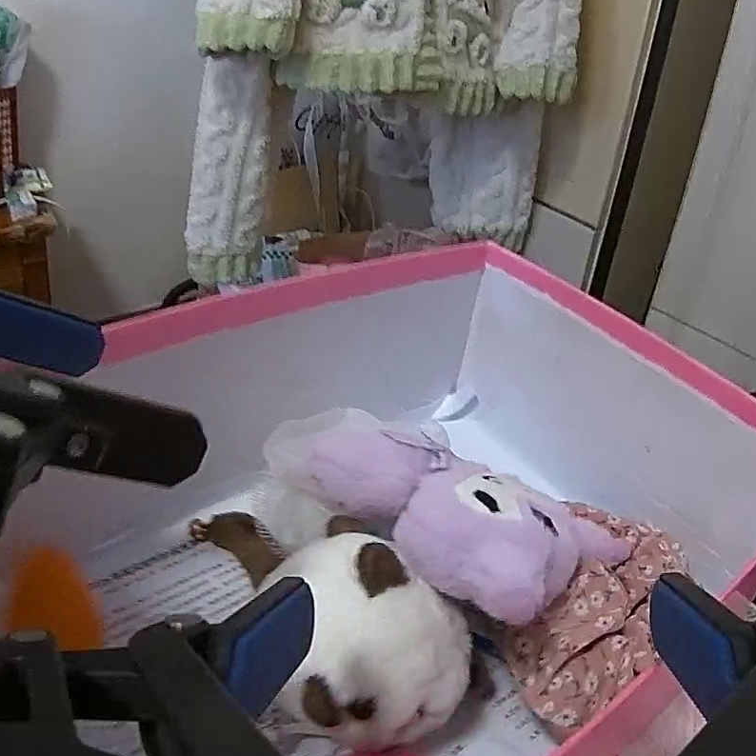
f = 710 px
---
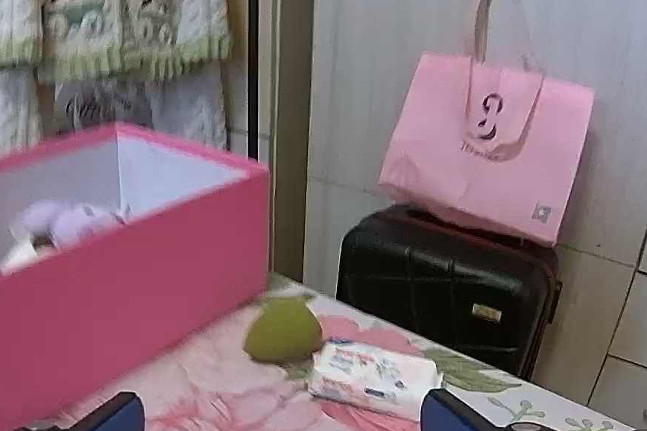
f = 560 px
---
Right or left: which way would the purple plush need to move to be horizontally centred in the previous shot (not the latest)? left
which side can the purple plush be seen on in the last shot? left
